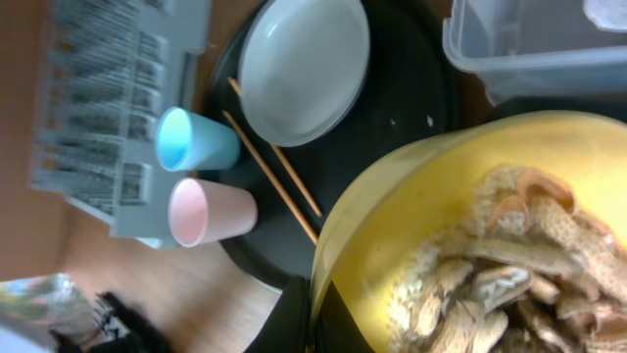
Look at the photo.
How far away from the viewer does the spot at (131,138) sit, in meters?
0.453 m
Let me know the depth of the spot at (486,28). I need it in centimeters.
21.6 cm
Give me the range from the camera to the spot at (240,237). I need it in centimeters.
42.8 cm
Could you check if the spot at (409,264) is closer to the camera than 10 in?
Yes
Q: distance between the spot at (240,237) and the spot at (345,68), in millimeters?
254 mm
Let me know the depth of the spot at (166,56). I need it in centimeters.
47.4 cm
